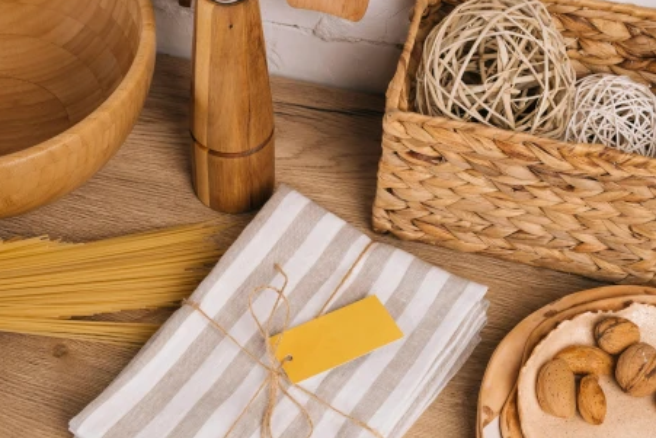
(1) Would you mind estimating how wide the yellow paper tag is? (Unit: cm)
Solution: approximately 3.3 cm
